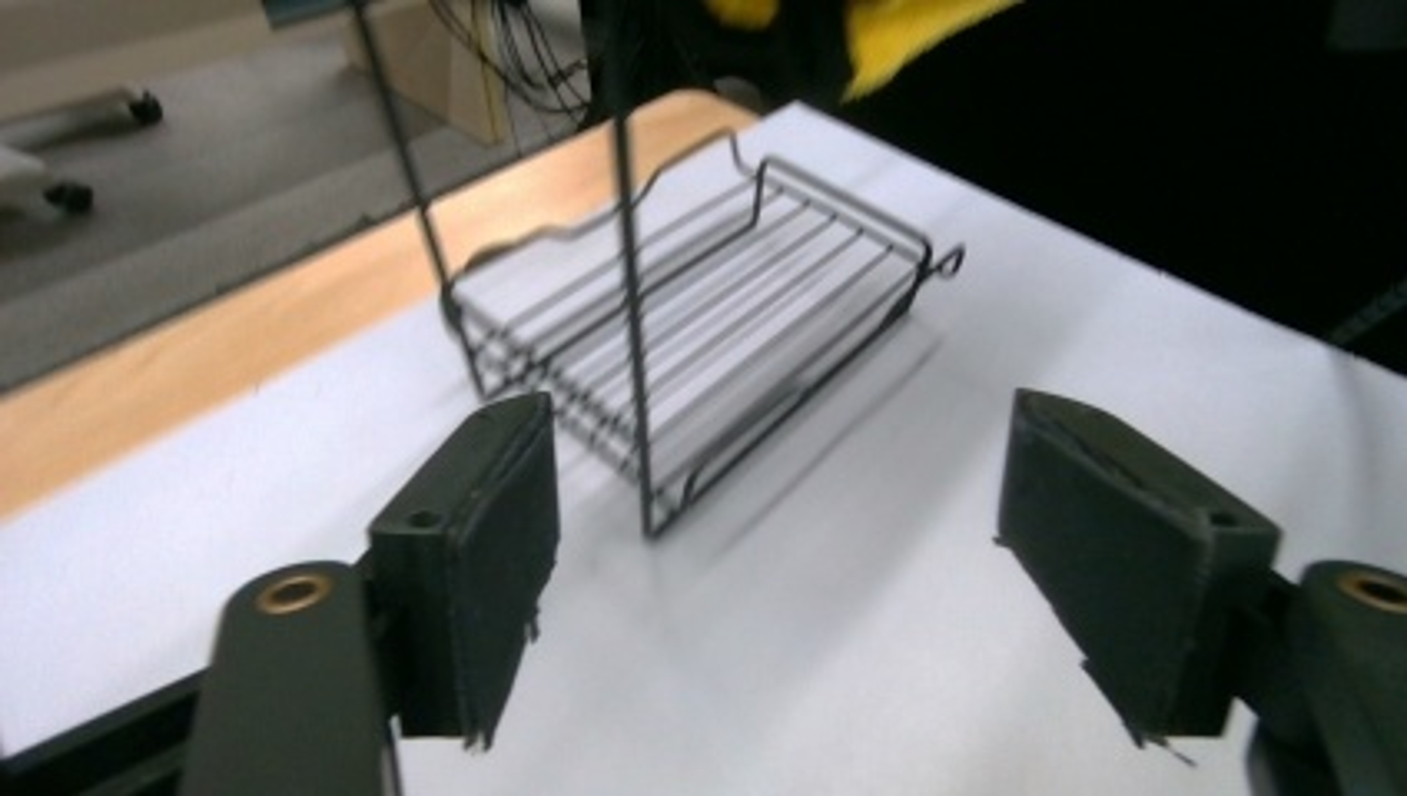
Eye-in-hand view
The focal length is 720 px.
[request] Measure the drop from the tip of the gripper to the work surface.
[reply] 16.0 cm
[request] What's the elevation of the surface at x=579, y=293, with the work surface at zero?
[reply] 0.0 cm
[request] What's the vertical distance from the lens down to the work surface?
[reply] 24.8 cm
